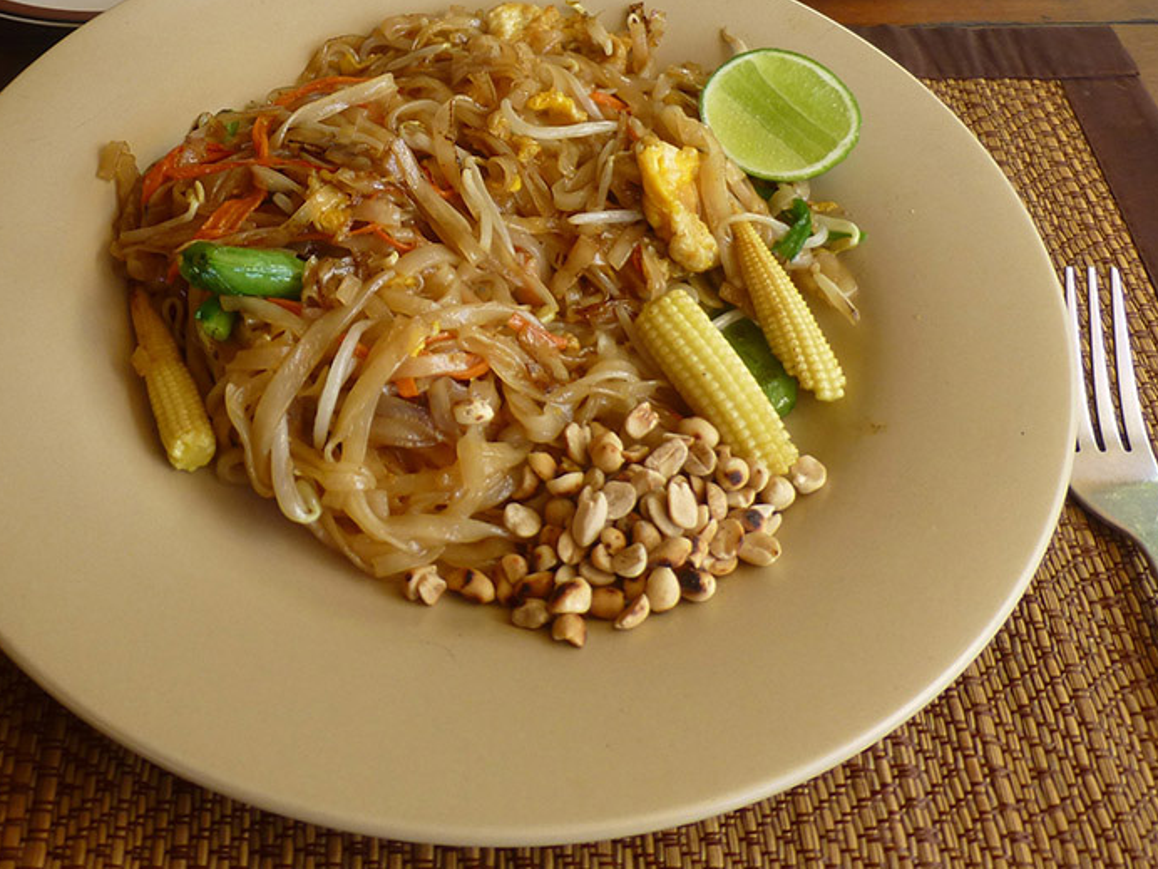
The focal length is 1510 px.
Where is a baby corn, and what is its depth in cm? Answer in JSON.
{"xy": [715, 379], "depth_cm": 36.5}
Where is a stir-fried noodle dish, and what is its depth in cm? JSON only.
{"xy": [489, 312], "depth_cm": 37.8}
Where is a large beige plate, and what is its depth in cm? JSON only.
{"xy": [343, 643], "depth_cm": 31.5}
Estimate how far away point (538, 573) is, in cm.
33.6
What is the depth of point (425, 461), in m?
0.372
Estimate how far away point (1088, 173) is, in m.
0.451
